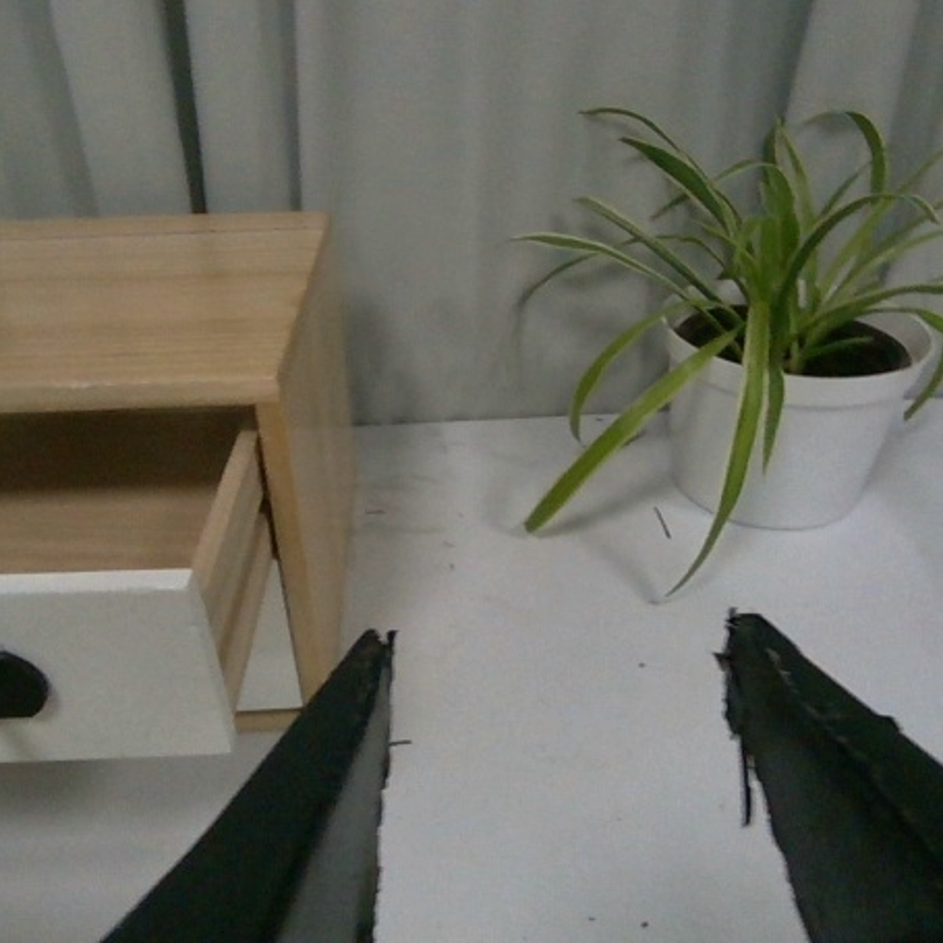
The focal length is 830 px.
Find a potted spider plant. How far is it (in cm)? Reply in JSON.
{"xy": [798, 351], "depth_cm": 56.8}
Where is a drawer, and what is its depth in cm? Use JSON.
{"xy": [94, 548], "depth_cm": 36.7}
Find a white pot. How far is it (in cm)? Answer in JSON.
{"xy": [836, 425], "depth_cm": 52.8}
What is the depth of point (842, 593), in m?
0.531
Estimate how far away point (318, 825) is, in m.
0.068
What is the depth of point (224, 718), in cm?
27.8
